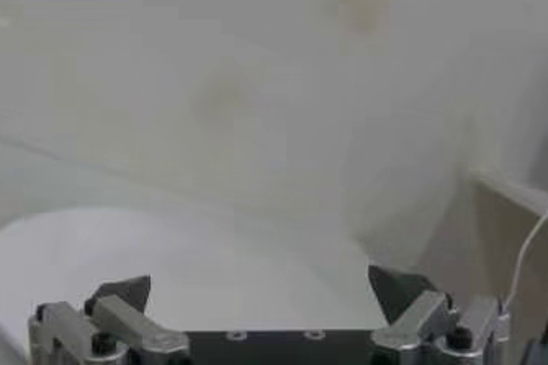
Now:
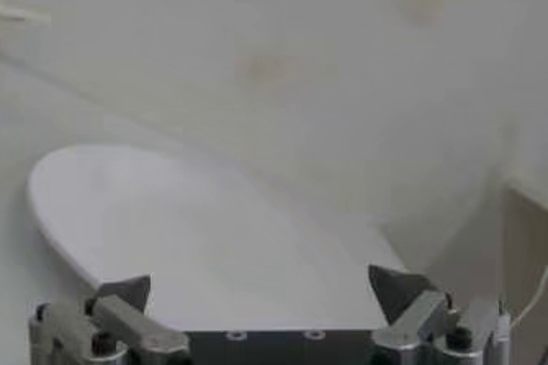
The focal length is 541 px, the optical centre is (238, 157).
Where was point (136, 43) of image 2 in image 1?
[88, 94]
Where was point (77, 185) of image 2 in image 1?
[34, 258]
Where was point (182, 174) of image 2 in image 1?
[145, 223]
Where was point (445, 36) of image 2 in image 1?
[391, 44]
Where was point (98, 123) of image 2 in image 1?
[60, 181]
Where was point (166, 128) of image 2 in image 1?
[130, 173]
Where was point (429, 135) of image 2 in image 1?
[391, 141]
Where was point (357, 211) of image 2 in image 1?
[332, 226]
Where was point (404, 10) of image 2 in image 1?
[347, 24]
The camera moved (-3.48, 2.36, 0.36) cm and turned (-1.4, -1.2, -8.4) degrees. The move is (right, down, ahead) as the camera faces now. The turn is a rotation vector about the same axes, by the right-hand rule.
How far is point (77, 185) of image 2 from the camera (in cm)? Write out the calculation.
Same point in image 1: (34, 258)
Lens distortion: small
Corrected for the turn = (34, 258) rotated by (1.4, 1.2, 8.4) degrees = (36, 214)
Shift in x = 36 - 77 = -41 px
Pixels from centre = 36 - 238 = -202 px
Depth = (focal length · move right - pixels from centre · move ahead) / shift = (541 · (-3.48) - (-202) · 0.36) / (-41) = (-1882.68 - (-72.72)) / (-41) = -1809.96 / (-41) = 44.1 cm
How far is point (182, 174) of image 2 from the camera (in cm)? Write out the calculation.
Same point in image 1: (145, 223)
Lens distortion: small
Corrected for the turn = (145, 223) rotated by (1.4, 1.2, 8.4) degrees = (149, 196)
Shift in x = 149 - 182 = -33 px
Pixels from centre = 149 - 238 = -89 px
Depth = (focal length · move right - pixels from centre · move ahead) / shift = (541 · (-3.48) - (-89) · 0.36) / (-33) = (-1882.68 - (-32.04)) / (-33) = -1850.64 / (-33) = 56.1 cm
